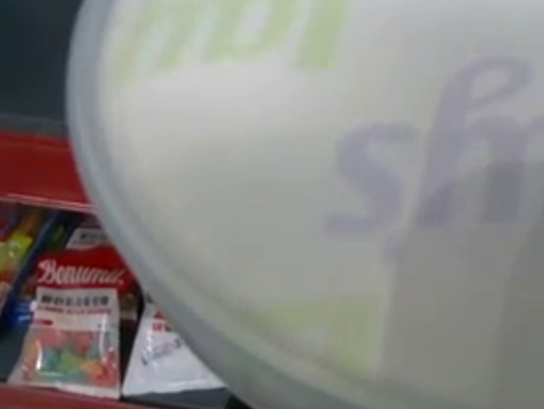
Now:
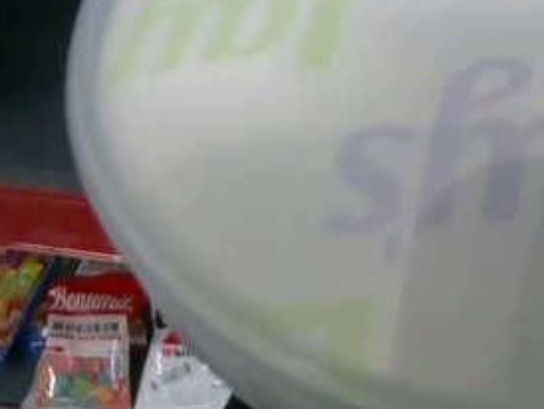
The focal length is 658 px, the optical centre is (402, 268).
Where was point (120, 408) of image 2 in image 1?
[108, 383]
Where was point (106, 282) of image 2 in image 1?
[96, 257]
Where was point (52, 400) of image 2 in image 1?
[39, 374]
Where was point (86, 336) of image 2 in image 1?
[75, 310]
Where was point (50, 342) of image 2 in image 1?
[38, 315]
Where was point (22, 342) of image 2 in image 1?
[10, 315]
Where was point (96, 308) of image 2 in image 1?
[86, 282]
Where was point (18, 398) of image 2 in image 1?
[5, 371]
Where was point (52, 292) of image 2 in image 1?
[42, 265]
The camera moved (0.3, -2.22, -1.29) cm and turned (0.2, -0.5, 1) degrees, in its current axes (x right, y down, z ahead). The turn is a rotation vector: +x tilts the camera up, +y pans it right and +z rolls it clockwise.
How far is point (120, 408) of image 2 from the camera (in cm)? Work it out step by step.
Same point in image 1: (108, 383)
Lens distortion: small
Corrected for the turn = (108, 383) rotated by (-0.2, 0.5, -1) degrees = (117, 390)
Parallax in y = 390 - 408 = -18 px
Pixels from centre = 390 - 268 = 122 px
Depth = (focal length * move down - pixels from centre * move ahead) / parallax = (658 * (-2.22) - 122 * (-1.29)) / (-18) = (-1460.76 - (-157.38)) / (-18) = -1303.38 / (-18) = 72.4 cm
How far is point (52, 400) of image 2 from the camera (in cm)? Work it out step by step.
Same point in image 1: (39, 374)
Lens distortion: small
Corrected for the turn = (39, 374) rotated by (-0.2, 0.5, -1) degrees = (48, 382)
Parallax in y = 382 - 400 = -18 px
Pixels from centre = 382 - 268 = 114 px
Depth = (focal length * move down - pixels from centre * move ahead) / parallax = (658 * (-2.22) - 114 * (-1.29)) / (-18) = (-1460.76 - (-147.06)) / (-18) = -1313.7 / (-18) = 73.0 cm
